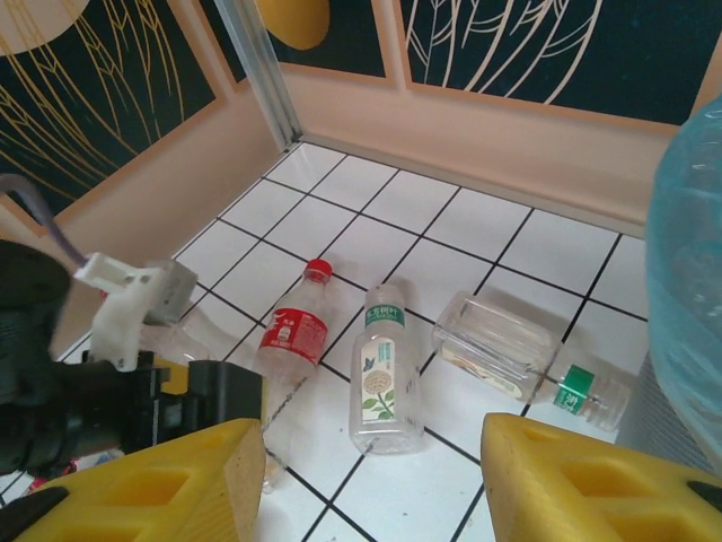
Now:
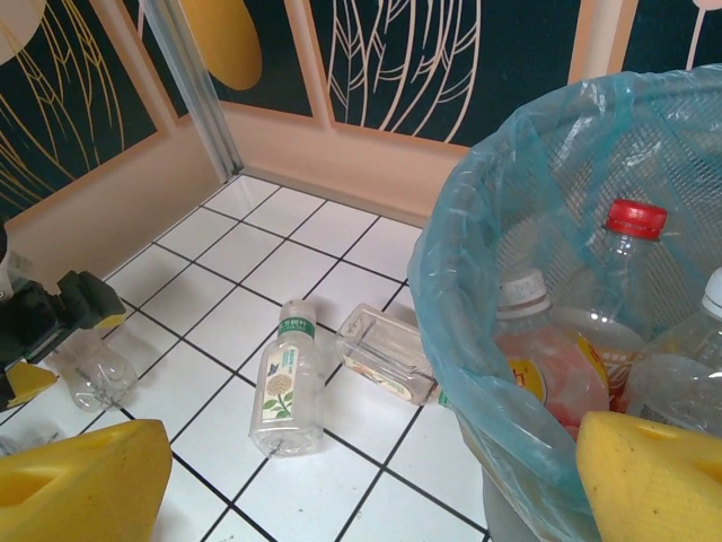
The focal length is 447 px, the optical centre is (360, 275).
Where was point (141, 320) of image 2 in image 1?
[214, 302]
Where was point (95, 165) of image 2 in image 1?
[156, 138]
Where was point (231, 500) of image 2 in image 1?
[329, 500]
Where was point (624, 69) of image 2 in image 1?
out of view
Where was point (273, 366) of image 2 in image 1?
[368, 361]
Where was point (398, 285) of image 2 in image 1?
[489, 265]
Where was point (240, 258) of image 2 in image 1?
[312, 234]
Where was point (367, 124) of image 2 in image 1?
[450, 84]
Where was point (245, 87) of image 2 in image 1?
[308, 46]
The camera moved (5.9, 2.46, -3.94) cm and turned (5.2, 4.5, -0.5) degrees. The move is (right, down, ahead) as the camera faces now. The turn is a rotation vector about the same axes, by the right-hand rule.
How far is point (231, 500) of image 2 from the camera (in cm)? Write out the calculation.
Match in image 1: (329, 500)
Lens distortion: small
With the camera's turn undone = (329, 500) rotated by (-5.2, -4.5, 0.5) degrees = (289, 555)
Disparity in x = 289 − 231 = 58 px
Pixels from centre = 289 − 360 = -71 px
Depth = (focal length × move right − pixels from centre × move ahead) / disparity = (447 × 5.9 − (-71) × (-3.94)) / 58 = (2637.3 − 279.74) / 58 = 2357.56 / 58 = 40.6 cm
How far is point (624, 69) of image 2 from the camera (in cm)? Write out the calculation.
Match in image 1: out of view, so can't triangulate
Depth ≈ 38.7 cm
